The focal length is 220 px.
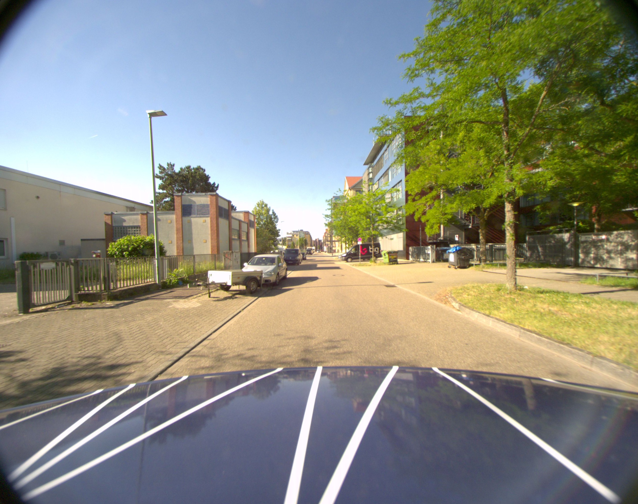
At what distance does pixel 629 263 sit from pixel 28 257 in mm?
38320

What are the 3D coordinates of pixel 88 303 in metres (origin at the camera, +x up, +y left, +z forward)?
(-1.48, 7.04, 6.81)

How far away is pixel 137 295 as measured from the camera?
8.04 metres

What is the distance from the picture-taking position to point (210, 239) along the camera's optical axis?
701 inches

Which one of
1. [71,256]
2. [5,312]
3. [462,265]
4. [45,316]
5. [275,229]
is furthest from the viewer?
[275,229]

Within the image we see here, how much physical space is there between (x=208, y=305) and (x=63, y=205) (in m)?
24.8

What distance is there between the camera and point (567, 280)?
9950 mm

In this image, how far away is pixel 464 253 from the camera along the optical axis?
1495cm

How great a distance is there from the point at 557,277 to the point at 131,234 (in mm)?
27775

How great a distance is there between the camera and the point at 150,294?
8.54 metres

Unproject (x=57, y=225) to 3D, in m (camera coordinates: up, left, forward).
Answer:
(2.55, 23.37, 19.92)

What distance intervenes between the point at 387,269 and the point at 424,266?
3.74m

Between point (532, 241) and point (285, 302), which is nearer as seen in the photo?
point (285, 302)

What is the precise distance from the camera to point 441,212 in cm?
1574

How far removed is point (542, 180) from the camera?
11431 mm

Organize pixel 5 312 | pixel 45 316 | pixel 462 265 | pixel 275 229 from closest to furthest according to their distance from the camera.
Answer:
pixel 45 316 < pixel 5 312 < pixel 462 265 < pixel 275 229

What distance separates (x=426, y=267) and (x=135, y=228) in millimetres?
23286

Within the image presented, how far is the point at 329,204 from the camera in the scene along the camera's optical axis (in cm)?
4465

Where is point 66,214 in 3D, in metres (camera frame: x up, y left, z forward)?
(3.66, 23.45, 20.68)

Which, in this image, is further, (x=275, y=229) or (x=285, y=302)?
(x=275, y=229)

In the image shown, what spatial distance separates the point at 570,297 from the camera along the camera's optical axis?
6527mm

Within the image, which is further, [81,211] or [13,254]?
[81,211]

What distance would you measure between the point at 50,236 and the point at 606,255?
40155 mm
